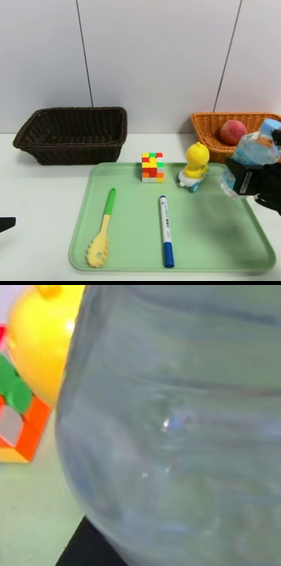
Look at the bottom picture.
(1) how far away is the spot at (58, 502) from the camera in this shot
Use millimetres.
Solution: 261
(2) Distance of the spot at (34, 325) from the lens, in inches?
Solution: 6.2
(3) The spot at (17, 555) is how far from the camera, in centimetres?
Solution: 25.0
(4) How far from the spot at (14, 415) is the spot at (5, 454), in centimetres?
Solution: 2.7
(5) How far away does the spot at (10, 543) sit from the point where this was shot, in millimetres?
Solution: 256
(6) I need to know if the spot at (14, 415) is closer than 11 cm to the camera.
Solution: nope
